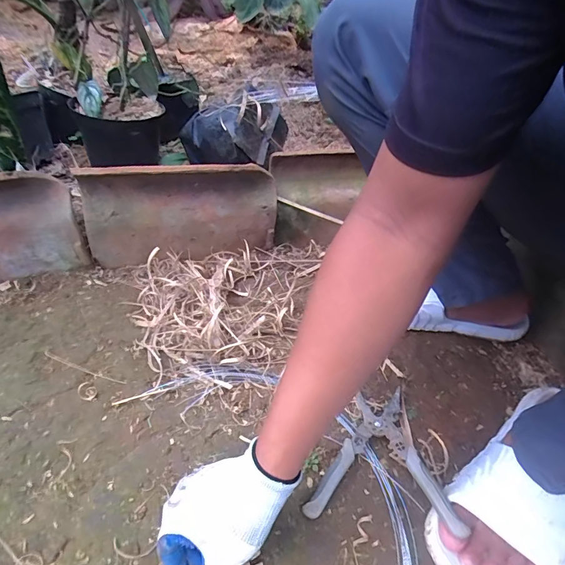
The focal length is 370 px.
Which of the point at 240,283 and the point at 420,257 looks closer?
the point at 420,257

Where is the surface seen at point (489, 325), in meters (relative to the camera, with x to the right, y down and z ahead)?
(0.323, 0.068, 0.575)

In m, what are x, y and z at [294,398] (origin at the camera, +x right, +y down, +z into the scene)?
(0.010, 0.098, 0.313)

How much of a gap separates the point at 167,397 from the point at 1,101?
1.527 ft

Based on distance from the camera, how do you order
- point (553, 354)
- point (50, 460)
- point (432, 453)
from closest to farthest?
1. point (50, 460)
2. point (432, 453)
3. point (553, 354)

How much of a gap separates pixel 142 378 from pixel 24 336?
0.178 meters

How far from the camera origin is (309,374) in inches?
12.18

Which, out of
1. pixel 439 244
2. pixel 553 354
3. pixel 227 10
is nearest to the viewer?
pixel 439 244

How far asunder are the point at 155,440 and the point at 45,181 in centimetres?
38.2

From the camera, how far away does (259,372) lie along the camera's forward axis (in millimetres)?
526

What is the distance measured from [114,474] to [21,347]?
0.226 meters

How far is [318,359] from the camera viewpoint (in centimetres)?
30.8

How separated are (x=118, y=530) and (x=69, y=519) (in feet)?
0.175

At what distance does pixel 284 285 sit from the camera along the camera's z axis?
2.137ft

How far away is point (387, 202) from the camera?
11.44 inches

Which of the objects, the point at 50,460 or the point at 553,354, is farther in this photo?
the point at 553,354

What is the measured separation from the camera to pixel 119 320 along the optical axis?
55.2 centimetres

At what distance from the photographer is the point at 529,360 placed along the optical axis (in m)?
0.581

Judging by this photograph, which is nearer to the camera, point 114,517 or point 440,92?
point 440,92

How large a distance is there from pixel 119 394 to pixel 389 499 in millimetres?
362

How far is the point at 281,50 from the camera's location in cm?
114.5

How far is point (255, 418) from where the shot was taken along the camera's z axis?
1.583ft

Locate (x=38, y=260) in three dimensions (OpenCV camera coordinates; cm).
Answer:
(-37.9, -3.4, 57.2)
